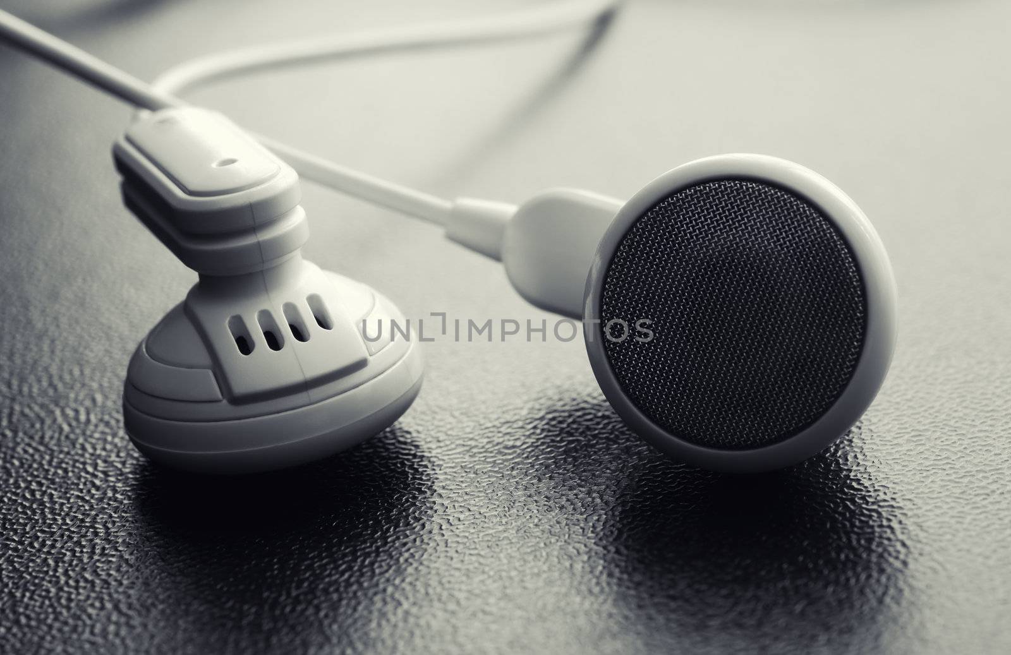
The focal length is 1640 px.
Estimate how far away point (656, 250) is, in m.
0.09
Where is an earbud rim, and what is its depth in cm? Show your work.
Location: (869, 275)
Edges: (747, 154), (771, 469)
Apparent size = sqrt((771 - 747)^2 + (469 - 154)^2) = 316 px
Actual size: about 1.6 cm
Depth = focal length * actual size / apparent size = 1640 * 1.6 / 316 = 8.3 cm
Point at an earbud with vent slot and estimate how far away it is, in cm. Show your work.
Location: (250, 311)
Edges: (168, 111), (308, 460)
Apparent size = sqrt((308 - 168)^2 + (460 - 111)^2) = 376 px
Actual size: about 2.0 cm
Depth = focal length * actual size / apparent size = 1640 * 2.0 / 376 = 8.7 cm
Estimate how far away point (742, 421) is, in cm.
8.7
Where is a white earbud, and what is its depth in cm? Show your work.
Location: (713, 303)
Edges: (452, 210), (886, 367)
Apparent size = sqrt((886 - 452)^2 + (367 - 210)^2) = 462 px
Actual size: about 2.4 cm
Depth = focal length * actual size / apparent size = 1640 * 2.4 / 462 = 8.5 cm
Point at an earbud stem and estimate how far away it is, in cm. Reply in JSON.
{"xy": [539, 242], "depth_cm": 9.9}
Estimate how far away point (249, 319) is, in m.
0.09
